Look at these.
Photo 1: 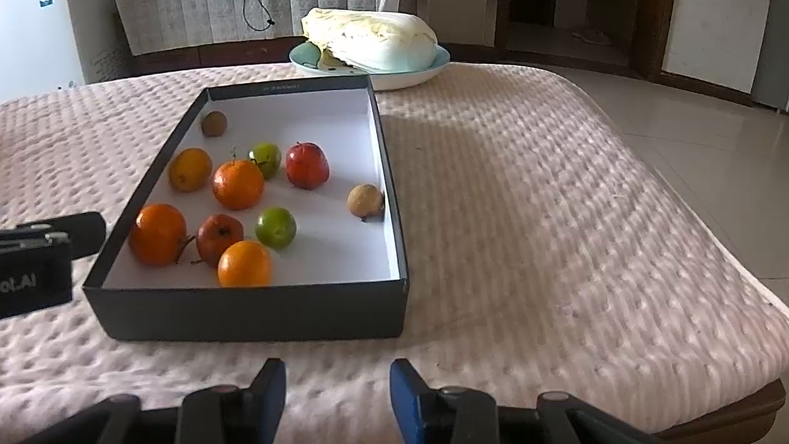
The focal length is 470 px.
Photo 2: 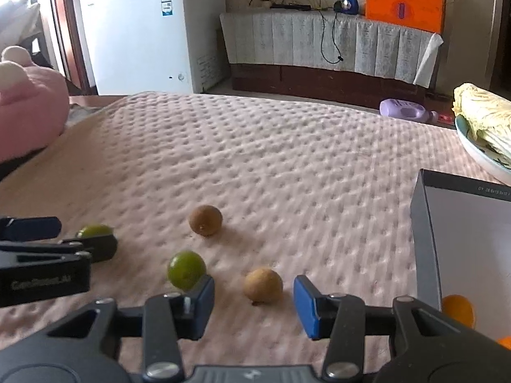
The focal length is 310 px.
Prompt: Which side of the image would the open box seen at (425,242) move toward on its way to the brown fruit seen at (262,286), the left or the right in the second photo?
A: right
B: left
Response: B

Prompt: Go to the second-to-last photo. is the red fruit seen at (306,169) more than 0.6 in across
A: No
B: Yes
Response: B

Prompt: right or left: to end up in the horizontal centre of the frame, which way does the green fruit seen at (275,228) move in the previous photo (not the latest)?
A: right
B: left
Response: A

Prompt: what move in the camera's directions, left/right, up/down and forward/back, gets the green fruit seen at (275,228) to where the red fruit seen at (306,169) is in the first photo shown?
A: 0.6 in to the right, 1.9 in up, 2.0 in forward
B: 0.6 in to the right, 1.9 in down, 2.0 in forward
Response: A

